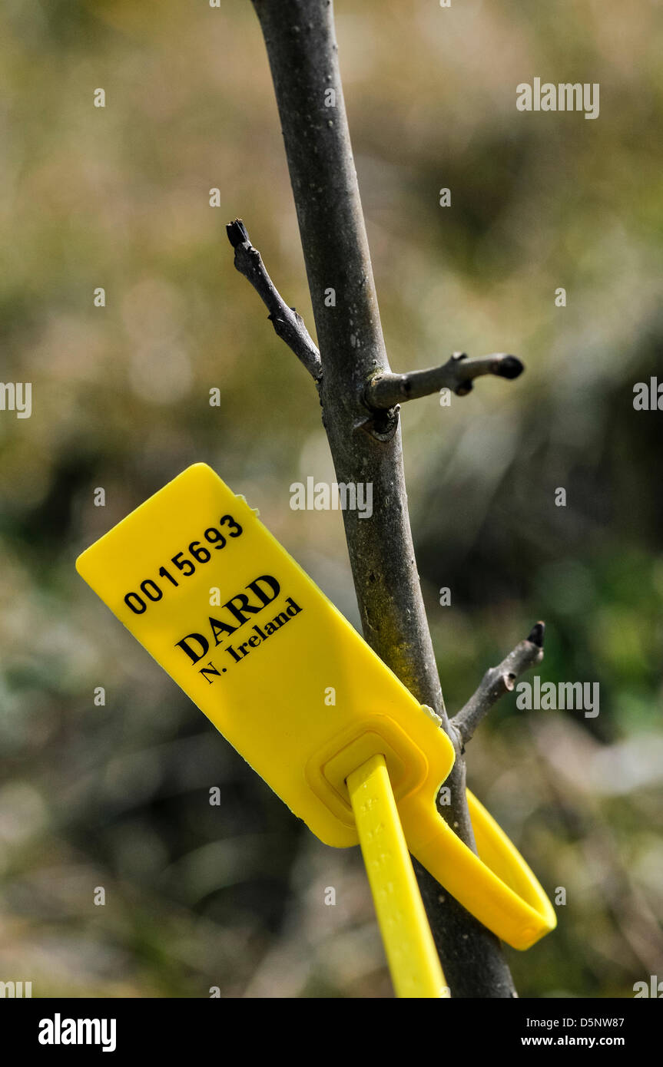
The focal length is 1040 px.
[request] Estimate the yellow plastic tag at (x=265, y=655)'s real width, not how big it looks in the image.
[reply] about 0.022 meters
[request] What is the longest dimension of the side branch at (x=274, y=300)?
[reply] about 0.025 meters
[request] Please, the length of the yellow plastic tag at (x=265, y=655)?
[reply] about 0.058 meters
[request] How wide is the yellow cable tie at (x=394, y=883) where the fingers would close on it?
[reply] about 0.005 meters
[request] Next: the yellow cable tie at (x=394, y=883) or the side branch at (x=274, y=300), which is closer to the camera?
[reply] the yellow cable tie
